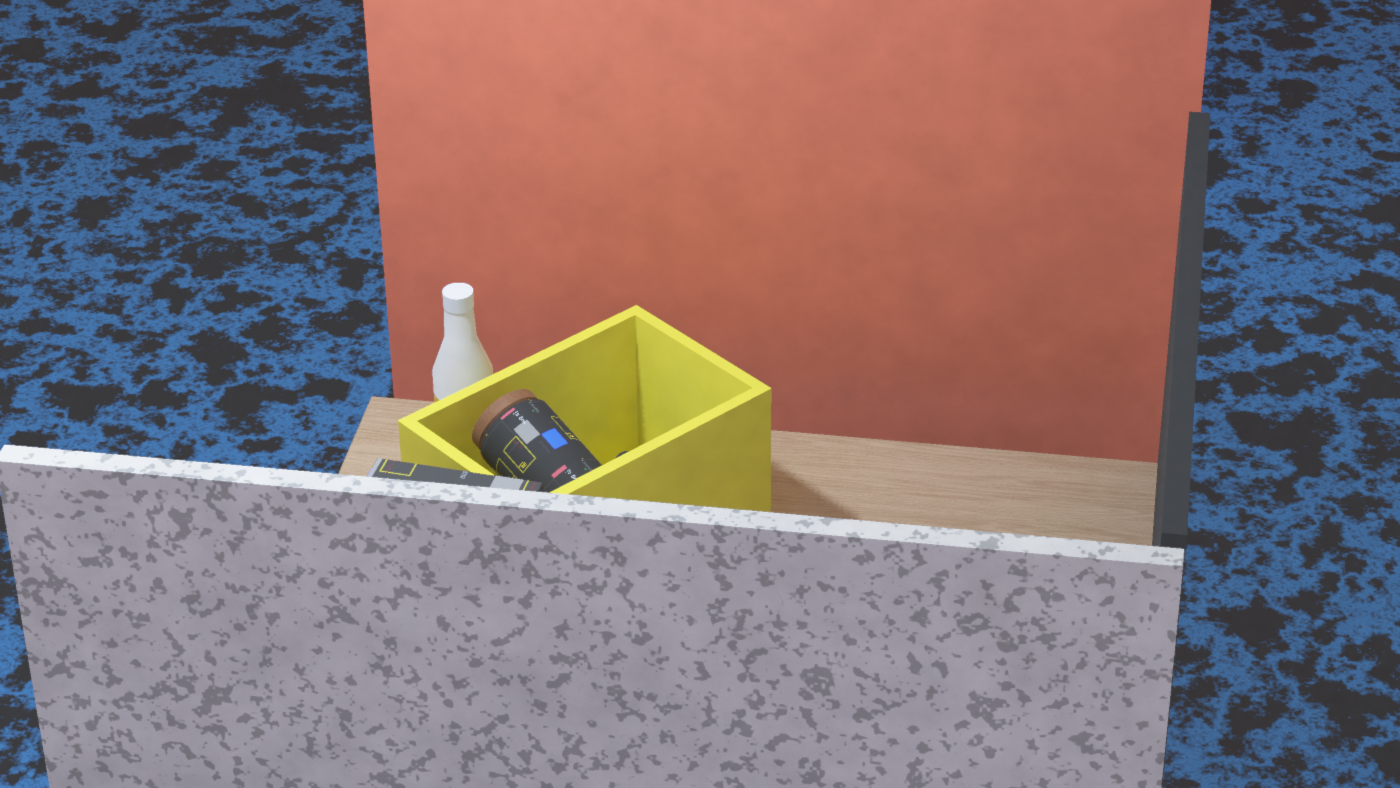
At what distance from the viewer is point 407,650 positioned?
7.616 feet

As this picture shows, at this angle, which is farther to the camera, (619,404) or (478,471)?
(619,404)

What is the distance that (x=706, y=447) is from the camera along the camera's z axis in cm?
302.7

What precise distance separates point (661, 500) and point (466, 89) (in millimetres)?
524

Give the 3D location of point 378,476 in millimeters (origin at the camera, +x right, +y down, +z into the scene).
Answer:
(-292, 75, 2875)

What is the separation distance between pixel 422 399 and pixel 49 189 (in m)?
1.909

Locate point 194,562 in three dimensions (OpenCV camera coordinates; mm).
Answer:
(-369, 123, 2306)

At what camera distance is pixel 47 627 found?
236.5cm

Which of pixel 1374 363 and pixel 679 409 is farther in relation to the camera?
pixel 1374 363

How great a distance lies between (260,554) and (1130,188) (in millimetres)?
1225

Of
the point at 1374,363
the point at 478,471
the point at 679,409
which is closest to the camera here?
the point at 478,471

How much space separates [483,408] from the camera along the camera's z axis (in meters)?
3.072

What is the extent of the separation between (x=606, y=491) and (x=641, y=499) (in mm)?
52

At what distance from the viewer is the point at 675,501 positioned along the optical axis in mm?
3030

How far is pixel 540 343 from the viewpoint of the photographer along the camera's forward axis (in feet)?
11.239

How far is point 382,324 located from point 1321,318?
4.736 feet

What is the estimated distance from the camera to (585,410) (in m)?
3.176

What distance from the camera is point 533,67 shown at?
323.2 centimetres

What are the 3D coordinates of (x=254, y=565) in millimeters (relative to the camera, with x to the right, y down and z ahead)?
(-324, 125, 2299)

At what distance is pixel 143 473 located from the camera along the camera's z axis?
226.7cm

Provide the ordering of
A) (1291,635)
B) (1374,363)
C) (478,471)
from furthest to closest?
(1374,363) → (1291,635) → (478,471)

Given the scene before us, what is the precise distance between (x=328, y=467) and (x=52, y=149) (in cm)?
107.2

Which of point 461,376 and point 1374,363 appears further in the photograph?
point 1374,363
